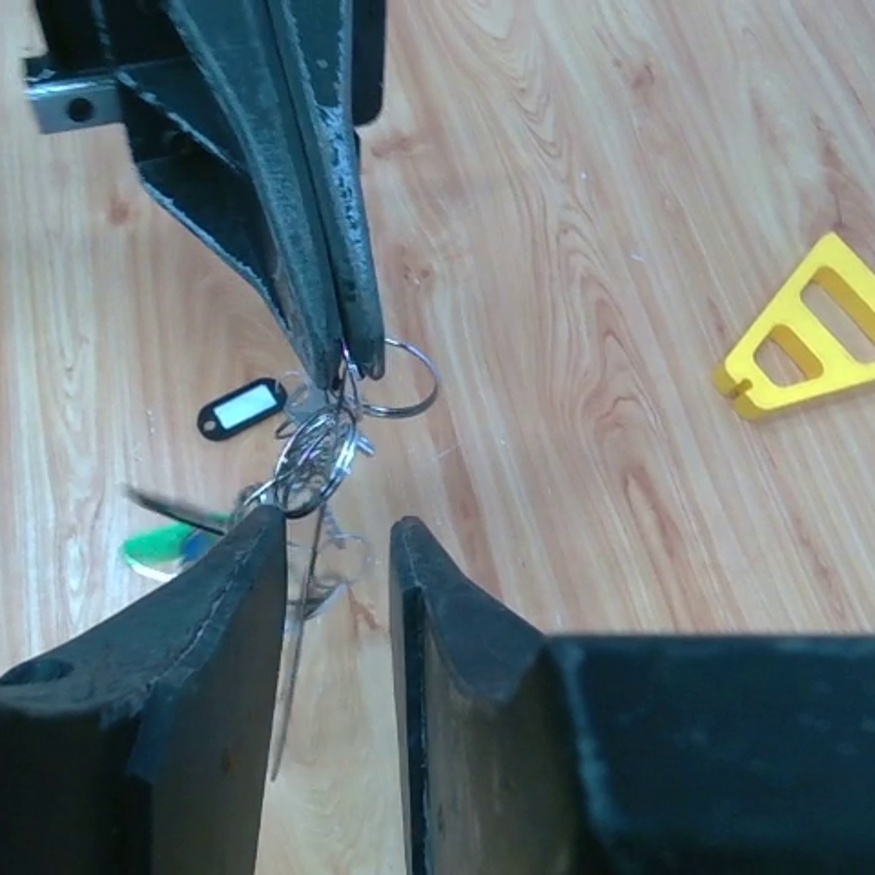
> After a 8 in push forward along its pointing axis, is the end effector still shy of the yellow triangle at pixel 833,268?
Yes.
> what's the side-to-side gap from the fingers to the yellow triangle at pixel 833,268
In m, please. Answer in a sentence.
With respect to the gripper tips, the lateral displacement of the yellow triangle at pixel 833,268 is 0.279 m to the right.
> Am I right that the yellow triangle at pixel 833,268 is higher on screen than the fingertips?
Yes.
